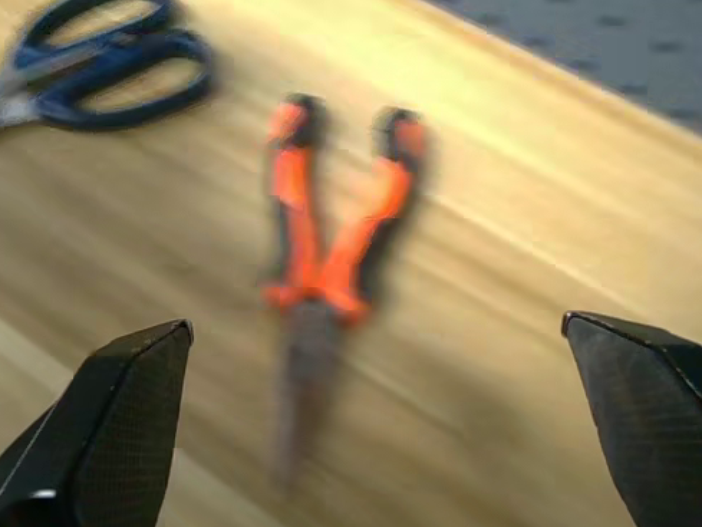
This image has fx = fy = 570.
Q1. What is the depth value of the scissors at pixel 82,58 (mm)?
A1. Approximately 220 millimetres

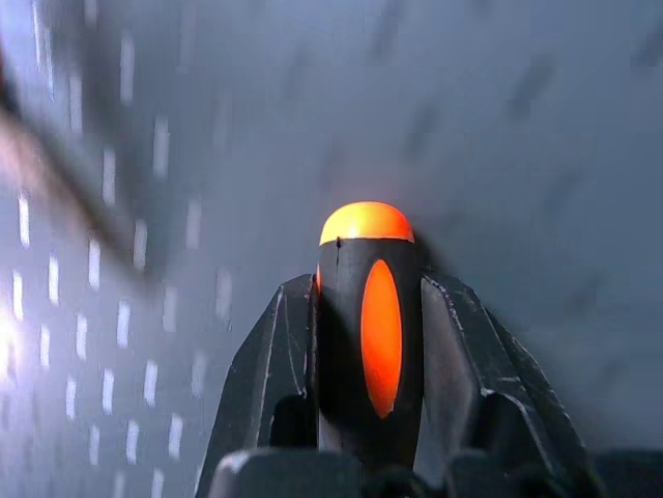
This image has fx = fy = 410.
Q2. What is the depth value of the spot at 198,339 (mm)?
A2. Approximately 140 millimetres

